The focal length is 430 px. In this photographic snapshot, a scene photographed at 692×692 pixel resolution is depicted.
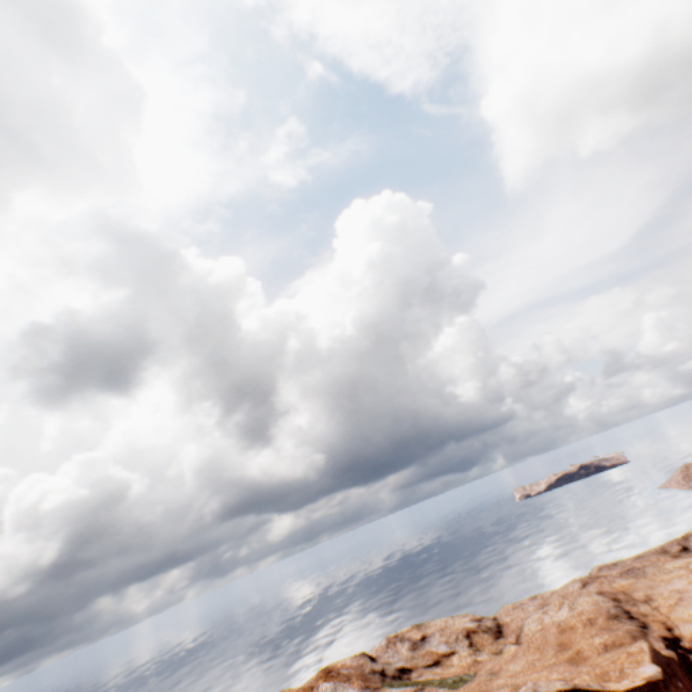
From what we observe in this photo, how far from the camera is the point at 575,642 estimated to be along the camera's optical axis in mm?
29768

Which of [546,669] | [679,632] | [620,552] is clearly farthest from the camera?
[620,552]

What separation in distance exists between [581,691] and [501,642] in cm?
2411

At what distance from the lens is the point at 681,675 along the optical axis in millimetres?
22511

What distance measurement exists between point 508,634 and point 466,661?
740 centimetres

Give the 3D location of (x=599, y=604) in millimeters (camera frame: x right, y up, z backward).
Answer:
(19651, -19958, -34857)

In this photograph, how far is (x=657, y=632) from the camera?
29807 mm

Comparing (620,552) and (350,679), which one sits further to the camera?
(620,552)

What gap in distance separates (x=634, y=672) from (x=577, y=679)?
2403mm

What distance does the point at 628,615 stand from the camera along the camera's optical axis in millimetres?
32762

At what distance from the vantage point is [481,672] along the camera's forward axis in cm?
3117

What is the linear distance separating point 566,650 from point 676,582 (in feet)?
53.1

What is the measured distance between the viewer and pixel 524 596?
258 ft

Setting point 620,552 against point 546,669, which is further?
point 620,552

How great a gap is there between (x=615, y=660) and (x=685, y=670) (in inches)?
272

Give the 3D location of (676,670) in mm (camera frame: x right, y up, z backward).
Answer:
(16229, -15886, -22223)

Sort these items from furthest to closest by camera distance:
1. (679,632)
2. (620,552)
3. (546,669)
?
(620,552), (679,632), (546,669)

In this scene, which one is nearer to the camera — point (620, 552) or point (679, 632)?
point (679, 632)

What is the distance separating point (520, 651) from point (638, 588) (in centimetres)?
1420

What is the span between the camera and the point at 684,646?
2791 centimetres

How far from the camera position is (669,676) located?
19.2 meters

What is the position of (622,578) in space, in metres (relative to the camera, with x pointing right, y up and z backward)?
(25.36, -21.23, -41.12)

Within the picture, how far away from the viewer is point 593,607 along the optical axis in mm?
34509
